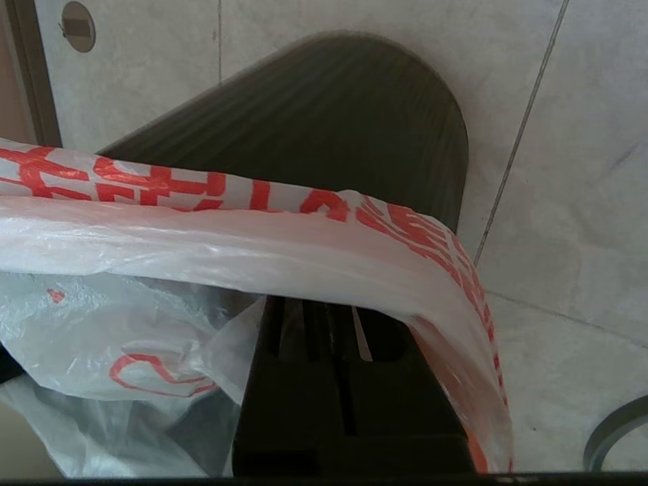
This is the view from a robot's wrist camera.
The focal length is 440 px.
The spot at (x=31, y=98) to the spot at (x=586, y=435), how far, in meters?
0.792 m.

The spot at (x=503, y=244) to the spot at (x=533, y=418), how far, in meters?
0.202 m.

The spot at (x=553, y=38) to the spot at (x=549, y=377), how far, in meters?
0.311 m.

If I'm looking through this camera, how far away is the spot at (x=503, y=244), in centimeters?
41.4 cm.

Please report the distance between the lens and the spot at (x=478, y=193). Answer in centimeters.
40.5 cm.

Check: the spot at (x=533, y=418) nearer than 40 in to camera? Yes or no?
Yes.

